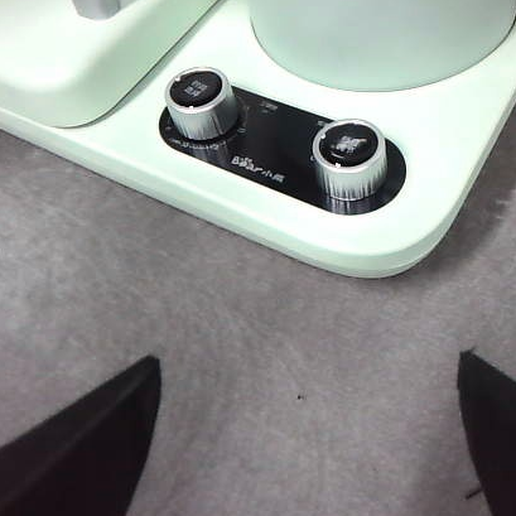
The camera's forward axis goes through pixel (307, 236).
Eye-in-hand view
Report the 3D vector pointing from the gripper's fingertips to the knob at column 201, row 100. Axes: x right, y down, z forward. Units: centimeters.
[-5.4, -9.7, 15.9]

